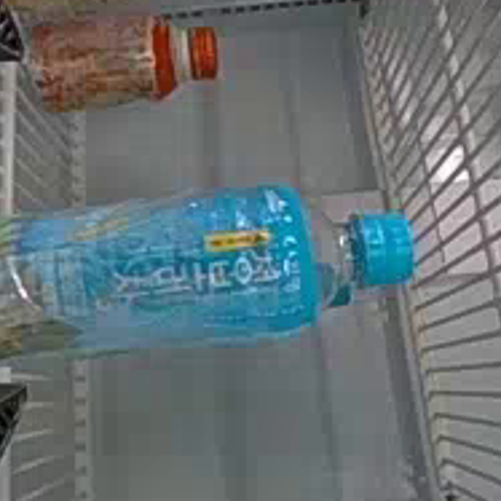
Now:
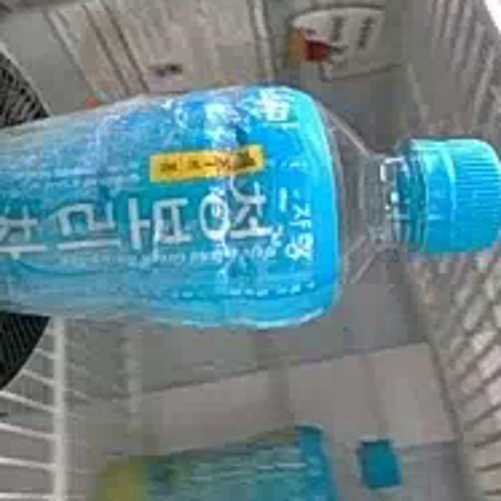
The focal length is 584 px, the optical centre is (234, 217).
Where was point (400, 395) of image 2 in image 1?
hidden
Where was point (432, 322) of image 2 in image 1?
[388, 171]
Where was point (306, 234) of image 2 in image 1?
moved
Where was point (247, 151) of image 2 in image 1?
moved
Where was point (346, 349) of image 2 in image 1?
[299, 193]
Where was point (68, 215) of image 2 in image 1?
moved
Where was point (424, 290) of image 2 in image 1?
[384, 139]
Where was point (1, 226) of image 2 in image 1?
moved
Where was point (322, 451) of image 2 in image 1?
hidden
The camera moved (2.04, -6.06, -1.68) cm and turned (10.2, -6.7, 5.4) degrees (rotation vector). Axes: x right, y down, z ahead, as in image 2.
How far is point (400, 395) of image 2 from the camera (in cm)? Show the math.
In image 1: hidden, so can't triangulate
Depth by eye: about 51.2 cm
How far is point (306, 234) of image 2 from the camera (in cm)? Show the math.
In image 1: it moved, so can't triangulate
Depth by eye: about 12.3 cm
